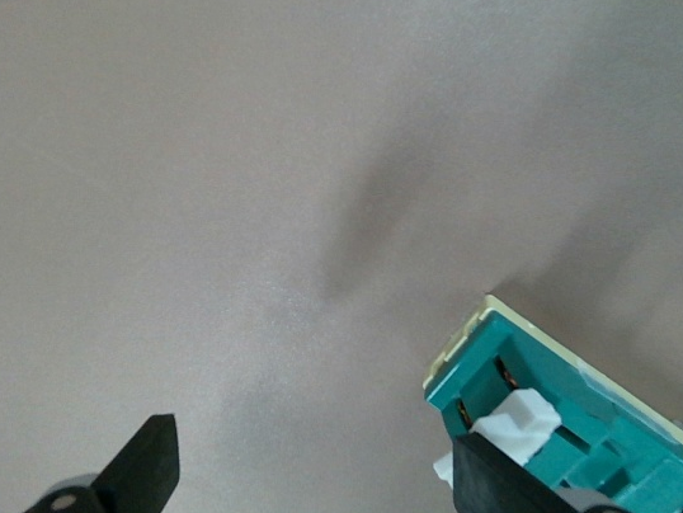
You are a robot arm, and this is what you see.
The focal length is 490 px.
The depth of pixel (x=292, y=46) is 18.8 centimetres.
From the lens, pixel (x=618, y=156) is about 17.2 centimetres away.
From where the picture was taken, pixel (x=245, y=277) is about 21.7 centimetres away.
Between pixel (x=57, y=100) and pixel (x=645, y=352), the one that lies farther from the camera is pixel (x=57, y=100).
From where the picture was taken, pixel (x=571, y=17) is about 16.4 centimetres away.
